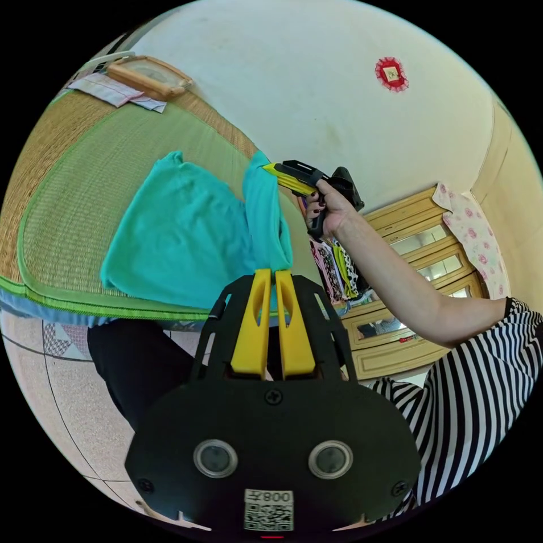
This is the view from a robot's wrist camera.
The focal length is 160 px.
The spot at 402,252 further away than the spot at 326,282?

Yes

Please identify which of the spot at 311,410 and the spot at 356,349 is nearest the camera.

The spot at 311,410

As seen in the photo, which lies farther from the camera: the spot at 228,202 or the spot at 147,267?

The spot at 228,202

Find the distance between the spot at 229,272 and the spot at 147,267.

~21.4 cm

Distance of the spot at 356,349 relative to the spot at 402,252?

~172.8 cm

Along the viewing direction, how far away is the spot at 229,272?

~43.8 cm

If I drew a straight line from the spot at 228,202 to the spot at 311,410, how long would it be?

~65.4 cm

